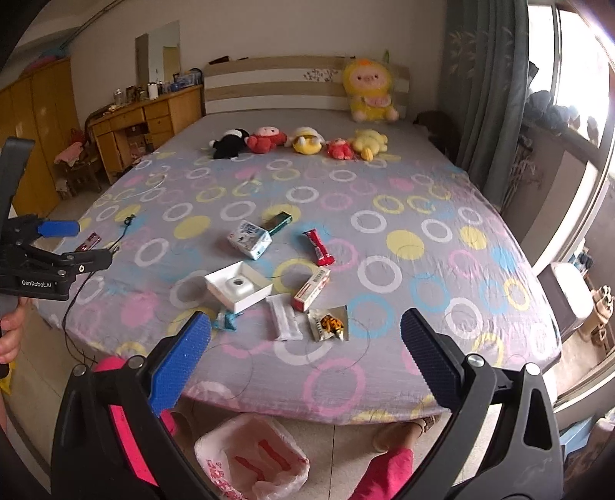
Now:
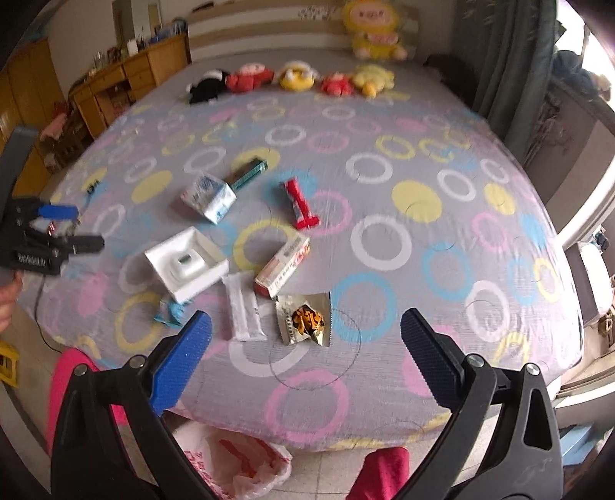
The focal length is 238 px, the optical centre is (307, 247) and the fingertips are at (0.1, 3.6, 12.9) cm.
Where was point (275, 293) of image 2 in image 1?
[307, 307]
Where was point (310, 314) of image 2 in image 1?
[333, 320]
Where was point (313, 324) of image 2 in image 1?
[336, 326]
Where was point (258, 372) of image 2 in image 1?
[297, 361]
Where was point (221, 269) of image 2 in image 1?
[266, 291]
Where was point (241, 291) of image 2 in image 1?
[283, 305]
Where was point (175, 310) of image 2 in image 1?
[230, 319]
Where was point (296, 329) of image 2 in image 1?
[324, 330]
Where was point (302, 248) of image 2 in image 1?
[325, 277]
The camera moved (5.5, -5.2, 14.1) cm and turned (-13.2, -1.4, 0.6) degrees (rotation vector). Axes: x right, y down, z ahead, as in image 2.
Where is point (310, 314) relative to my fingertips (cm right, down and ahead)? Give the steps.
Match in image 1: (333, 320)
Lens distortion: small
Corrected for the turn = (333, 320) rotated by (13.2, 1.4, -0.6) degrees = (338, 263)
Parallax in y = 263 - 314 = -51 px
Pixels from centre = 263 - 247 = 16 px
Depth = (focal length * move down - pixels from centre * move ahead) / parallax = (238 * (-5.2) - 16 * 14.1) / (-51) = (-1237.6 - 225.6) / (-51) = -1463.2 / (-51) = 28.7 cm
Right of the camera ~ 0.3 cm
Down from the camera ~ 8.4 cm
Offset = (right, down, depth) - fingertips = (0.3, 8.4, 28.7) - (0.1, 3.6, 12.9) = (0.2, 4.8, 15.8) cm
Would the fingertips close on that exact spot? no
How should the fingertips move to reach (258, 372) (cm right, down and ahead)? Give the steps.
Match in image 1: (297, 361)
Lens distortion: significant, but it mostly cancels in the depth
Corrected for the turn = (297, 361) rotated by (13.2, 1.4, -0.6) degrees = (304, 299)
Parallax in y = 299 - 372 = -73 px
Pixels from centre = 299 - 247 = 52 px
Depth = (focal length * move down - pixels from centre * move ahead) / parallax = (238 * (-5.2) - 52 * 14.1) / (-73) = (-1237.6 - 733.2) / (-73) = -1970.8 / (-73) = 27.0 cm
Right of the camera ~ -6.4 cm
Down from the camera ~ 16.1 cm
Offset = (right, down, depth) - fingertips = (-6.4, 16.1, 27.0) - (0.1, 3.6, 12.9) = (-6.5, 12.5, 14.1) cm
Would the fingertips close on that exact spot? no
